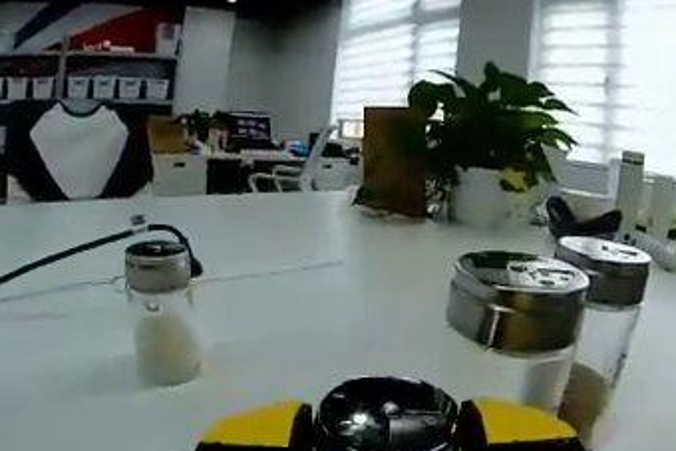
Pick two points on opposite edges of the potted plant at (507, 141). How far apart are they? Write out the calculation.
Real size ~ 30.8 cm
Edges: (426, 157), (563, 131)
Size in the image = sqrt((563 - 426)**2 + (157 - 131)**2) = 139 px
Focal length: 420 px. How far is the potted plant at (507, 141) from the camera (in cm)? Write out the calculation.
Depth = focal length * real size / size in the image = 420 * 30.8 / 139 = 93.1 cm
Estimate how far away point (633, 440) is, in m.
0.21
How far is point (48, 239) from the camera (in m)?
0.48
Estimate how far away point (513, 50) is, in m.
2.54
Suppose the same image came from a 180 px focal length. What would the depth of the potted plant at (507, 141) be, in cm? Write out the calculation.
Depth = focal length * real size / size in the image = 180 * 30.8 / 139 = 39.9 cm
